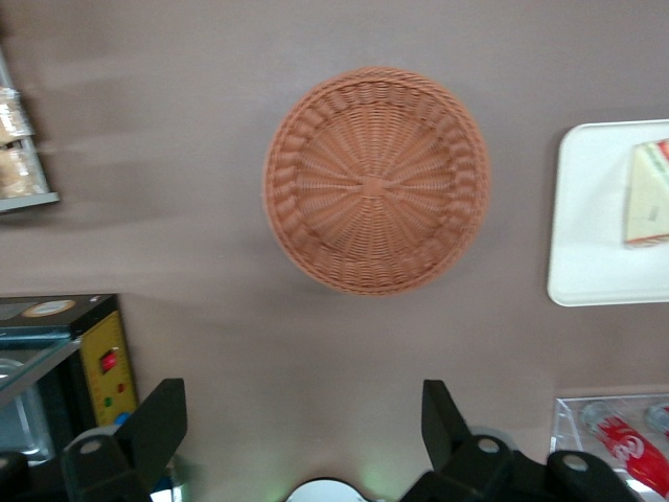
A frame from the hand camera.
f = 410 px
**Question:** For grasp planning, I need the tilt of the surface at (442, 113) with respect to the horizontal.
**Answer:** 60 deg

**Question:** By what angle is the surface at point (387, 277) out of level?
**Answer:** 48 deg

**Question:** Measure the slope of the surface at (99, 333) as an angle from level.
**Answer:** 88 deg

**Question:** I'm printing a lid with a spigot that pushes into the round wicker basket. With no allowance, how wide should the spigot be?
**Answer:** 0.276m

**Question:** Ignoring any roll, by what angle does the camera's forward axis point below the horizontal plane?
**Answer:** 76 deg

